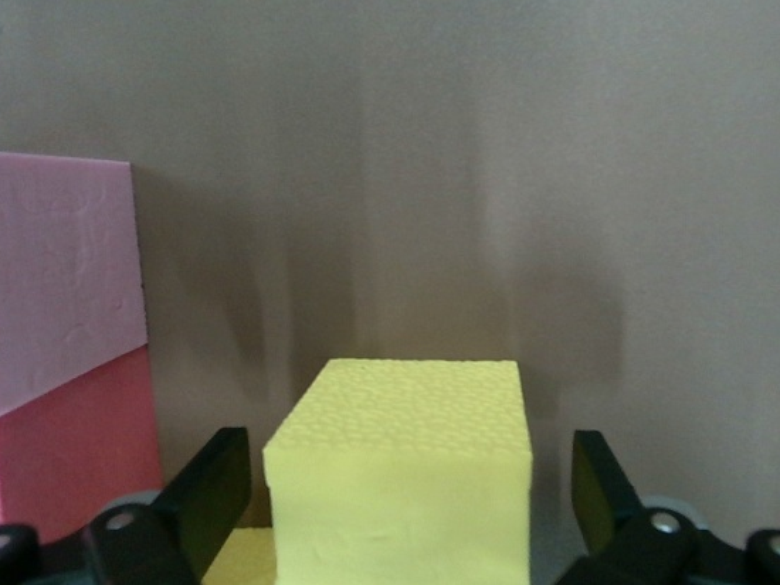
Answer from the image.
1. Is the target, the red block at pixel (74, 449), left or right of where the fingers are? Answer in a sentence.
To line up with the red block at pixel (74, 449), the gripper must shift left.
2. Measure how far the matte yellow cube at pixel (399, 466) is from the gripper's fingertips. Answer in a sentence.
Right now, the matte yellow cube at pixel (399, 466) is 5.0 centimetres from the gripper tips.
